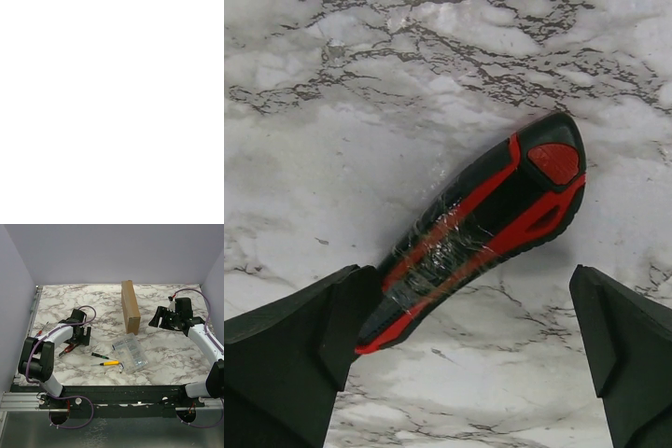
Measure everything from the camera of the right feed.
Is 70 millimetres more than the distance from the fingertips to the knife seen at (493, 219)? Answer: yep
